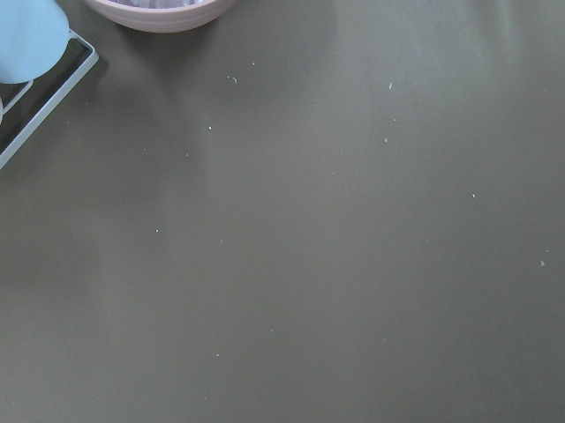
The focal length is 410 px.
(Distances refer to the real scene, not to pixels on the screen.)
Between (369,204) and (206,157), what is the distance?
0.561 feet

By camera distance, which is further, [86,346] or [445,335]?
[445,335]

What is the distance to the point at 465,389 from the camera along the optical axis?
42.3cm

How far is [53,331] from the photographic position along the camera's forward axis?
361 millimetres

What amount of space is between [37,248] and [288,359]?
25.1cm

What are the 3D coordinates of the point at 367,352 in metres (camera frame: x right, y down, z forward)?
(0.084, 0.139, 0.408)

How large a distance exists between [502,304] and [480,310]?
27 mm

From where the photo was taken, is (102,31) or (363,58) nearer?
(102,31)

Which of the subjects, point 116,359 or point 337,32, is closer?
point 116,359

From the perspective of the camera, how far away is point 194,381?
0.378 m

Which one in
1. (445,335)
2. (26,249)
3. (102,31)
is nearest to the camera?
(26,249)

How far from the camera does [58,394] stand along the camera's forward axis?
35.8cm

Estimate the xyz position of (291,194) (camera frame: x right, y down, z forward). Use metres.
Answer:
(0.009, -0.020, 0.409)

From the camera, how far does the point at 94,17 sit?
1.279 feet

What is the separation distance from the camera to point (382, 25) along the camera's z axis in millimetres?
442

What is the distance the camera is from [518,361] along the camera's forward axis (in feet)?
1.430

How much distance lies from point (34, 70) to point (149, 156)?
0.120m

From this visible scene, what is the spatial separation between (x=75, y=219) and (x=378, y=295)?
0.978 ft

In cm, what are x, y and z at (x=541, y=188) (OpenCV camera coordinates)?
(29.0, -2.9, 45.9)

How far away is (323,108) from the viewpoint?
422 millimetres

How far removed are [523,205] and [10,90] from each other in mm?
524

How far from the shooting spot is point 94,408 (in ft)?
1.187

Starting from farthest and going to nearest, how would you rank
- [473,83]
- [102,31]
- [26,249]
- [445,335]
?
1. [473,83]
2. [445,335]
3. [102,31]
4. [26,249]
